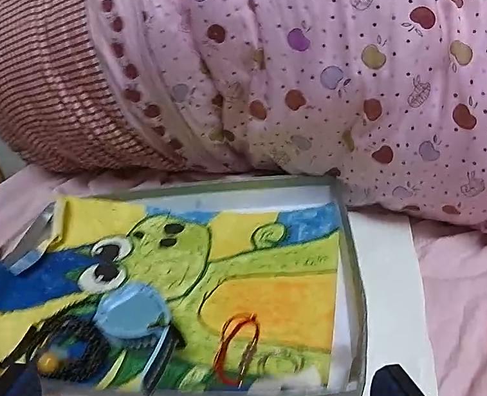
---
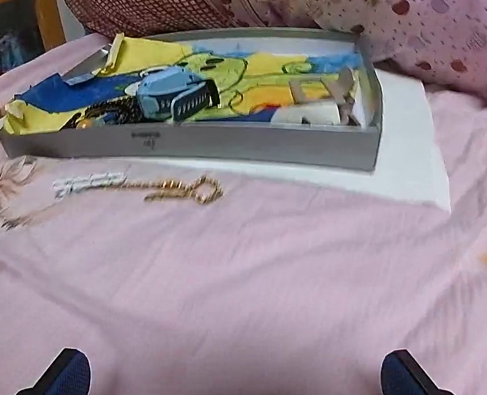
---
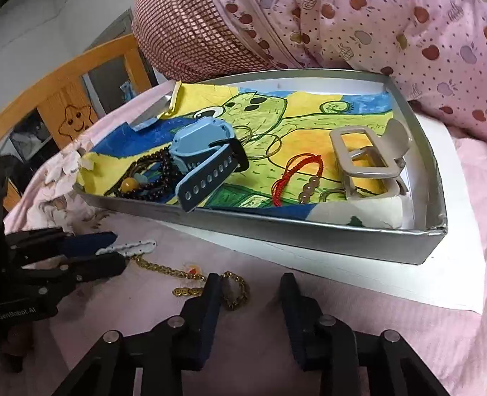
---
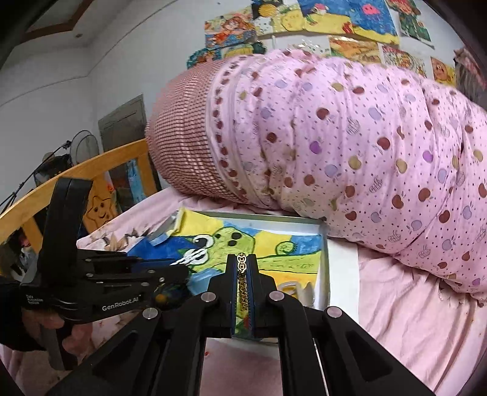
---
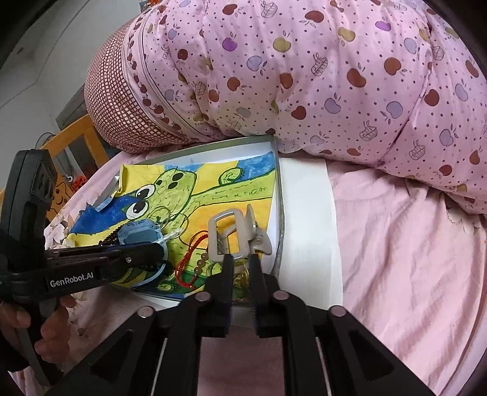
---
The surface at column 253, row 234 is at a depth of 16.1 centimeters.
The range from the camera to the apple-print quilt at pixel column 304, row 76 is 14.9 centimeters.
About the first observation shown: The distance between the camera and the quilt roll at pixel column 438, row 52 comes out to 26.3 centimeters.
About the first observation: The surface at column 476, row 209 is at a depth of 31.3 centimeters.
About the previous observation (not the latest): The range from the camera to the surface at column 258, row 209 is 46.9 centimeters.
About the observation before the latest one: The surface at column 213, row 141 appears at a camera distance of 34.8 centimeters.
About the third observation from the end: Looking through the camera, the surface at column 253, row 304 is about 10.7 centimeters away.
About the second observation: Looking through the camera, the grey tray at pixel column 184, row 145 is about 25.0 centimeters away.
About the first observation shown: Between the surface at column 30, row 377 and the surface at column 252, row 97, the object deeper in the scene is the surface at column 252, row 97.
